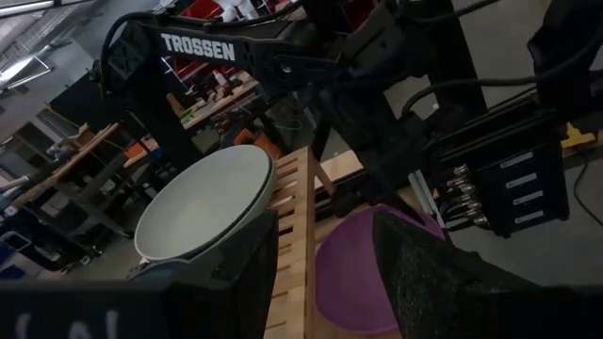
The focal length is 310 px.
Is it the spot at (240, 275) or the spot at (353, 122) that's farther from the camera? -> The spot at (353, 122).
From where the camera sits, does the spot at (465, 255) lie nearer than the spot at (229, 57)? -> Yes.
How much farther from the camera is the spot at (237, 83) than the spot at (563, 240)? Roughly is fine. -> 1814 millimetres.
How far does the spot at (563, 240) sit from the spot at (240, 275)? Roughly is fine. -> 1401 millimetres.
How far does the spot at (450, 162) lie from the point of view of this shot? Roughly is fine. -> 489 millimetres.
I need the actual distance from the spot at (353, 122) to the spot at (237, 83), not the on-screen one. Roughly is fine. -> 2769 millimetres.
